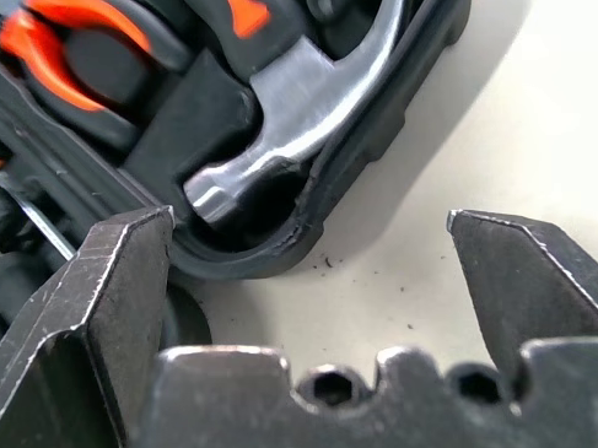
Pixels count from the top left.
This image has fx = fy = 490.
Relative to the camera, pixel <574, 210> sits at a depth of 12.7 centimetres.
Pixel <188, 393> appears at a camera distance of 4.9 centimetres.
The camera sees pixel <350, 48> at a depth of 13.4 centimetres.
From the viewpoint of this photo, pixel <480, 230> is 9.5 centimetres away.
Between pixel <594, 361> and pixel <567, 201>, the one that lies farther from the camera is pixel <567, 201>.
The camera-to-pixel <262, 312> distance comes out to 15.5 centimetres.
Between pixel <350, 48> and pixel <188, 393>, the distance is 11.0 centimetres.
